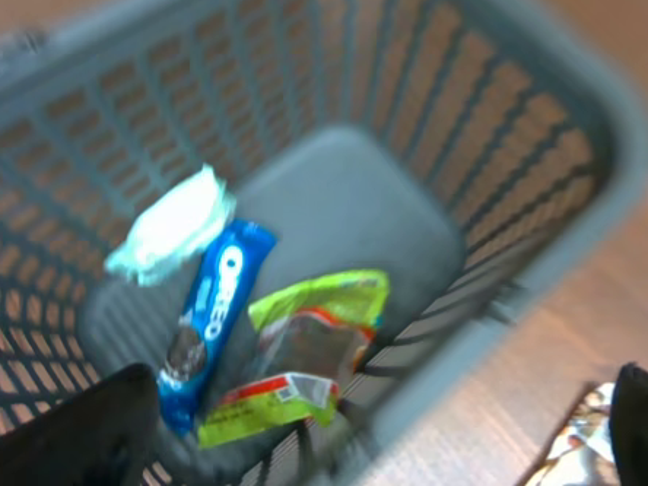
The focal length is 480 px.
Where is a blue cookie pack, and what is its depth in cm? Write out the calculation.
Location: (241, 245)
Endpoints: (163, 418), (251, 222)
Size in the image = √((251 - 163)² + (418 - 222)²) = 215 px
Actual size ≈ 18.9 cm
Depth = focal length × actual size / size in the image = 480 × 18.9 / 215 = 42.2 cm
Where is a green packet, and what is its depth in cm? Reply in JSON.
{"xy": [315, 318], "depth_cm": 40.7}
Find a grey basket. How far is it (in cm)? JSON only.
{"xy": [254, 56], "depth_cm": 37.5}
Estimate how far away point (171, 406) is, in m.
0.397
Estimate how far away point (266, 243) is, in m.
0.476
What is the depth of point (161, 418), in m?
0.414
